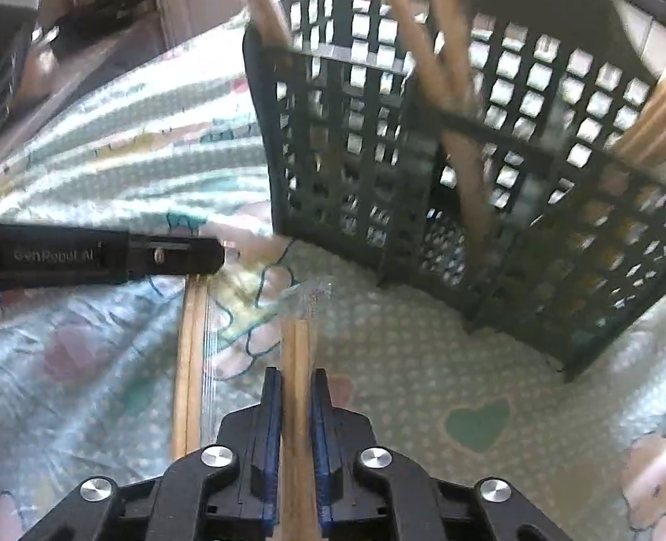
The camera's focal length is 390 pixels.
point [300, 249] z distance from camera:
7.8 inches
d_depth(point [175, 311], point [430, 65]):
2.7 inches
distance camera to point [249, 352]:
6.4 inches
